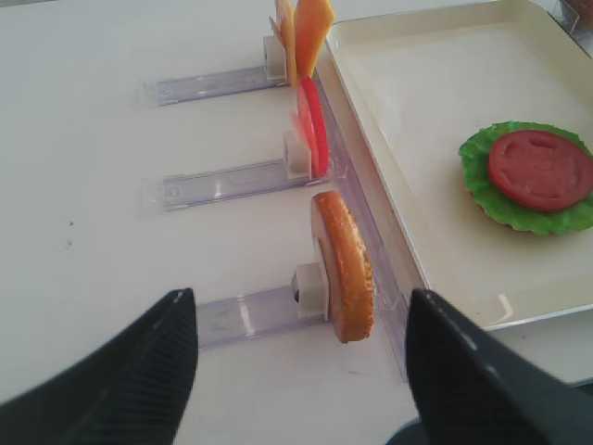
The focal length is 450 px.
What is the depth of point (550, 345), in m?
0.316
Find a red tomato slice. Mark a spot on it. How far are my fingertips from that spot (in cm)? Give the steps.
Where the fingertips would meet: at (301, 306), depth ≈ 12.1 cm
Red tomato slice: at (309, 104), depth ≈ 34.4 cm
Forward = object depth - fingertip depth = 34.4 - 12.1 = 22.3 cm
Right of the fingertips ≈ 0.8 cm
Down from the fingertips ≈ -10.2 cm
Distance = sqrt(forward^2 + right^2 + down^2) = sqrt(22.3^2 + 0.8^2 + (-10.2)^2) = 24.5 cm
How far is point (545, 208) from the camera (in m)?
0.346
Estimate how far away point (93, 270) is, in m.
0.357
